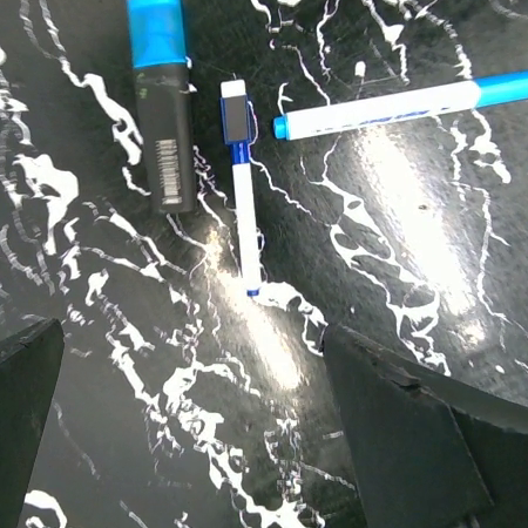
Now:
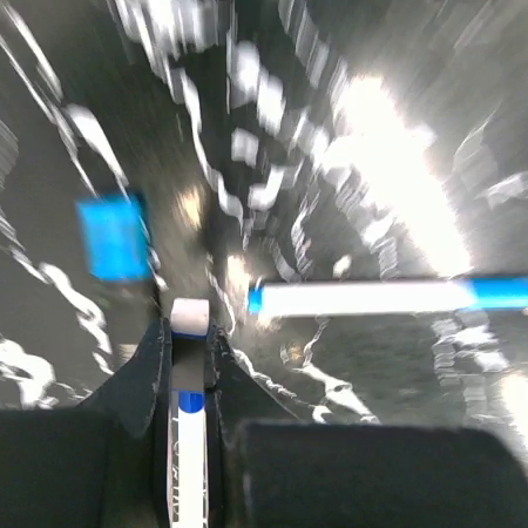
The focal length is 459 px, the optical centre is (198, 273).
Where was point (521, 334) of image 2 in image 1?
out of view
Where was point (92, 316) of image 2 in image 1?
[124, 126]
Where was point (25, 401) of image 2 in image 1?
[50, 223]
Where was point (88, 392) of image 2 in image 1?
[112, 212]
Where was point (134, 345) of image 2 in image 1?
[162, 142]
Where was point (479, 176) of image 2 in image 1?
out of view
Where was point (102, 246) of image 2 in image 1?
[142, 35]
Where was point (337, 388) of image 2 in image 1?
[351, 205]
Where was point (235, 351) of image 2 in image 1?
[256, 163]
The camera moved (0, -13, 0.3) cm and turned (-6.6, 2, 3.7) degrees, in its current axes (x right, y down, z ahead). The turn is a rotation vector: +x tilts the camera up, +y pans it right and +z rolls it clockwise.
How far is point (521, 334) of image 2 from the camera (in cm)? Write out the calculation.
In image 1: out of view, so can't triangulate
Depth by eye ≈ 21.5 cm
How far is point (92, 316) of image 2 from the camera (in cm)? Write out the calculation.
In image 1: (124, 126)
Lens distortion: small
Without the rotation = (124, 126) rotated by (6.6, -2, -3.7) degrees = (92, 70)
Disparity in y = 70 - 316 = -246 px
Pixels from centre = 70 - 273 = -203 px
Depth = (focal length × move down - pixels from centre × move ahead) / disparity = (459 × (-13) - (-203) × 0.3) / (-246) = (-5967 - (-60.9)) / (-246) = -5906.1 / (-246) = 24.0 cm
